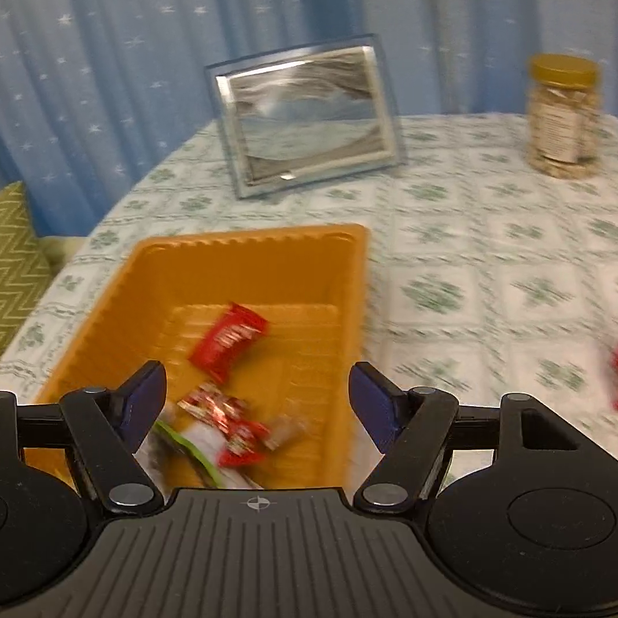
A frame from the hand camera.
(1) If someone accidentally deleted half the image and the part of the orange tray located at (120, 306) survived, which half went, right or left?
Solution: right
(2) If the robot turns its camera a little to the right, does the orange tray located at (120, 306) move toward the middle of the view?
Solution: no
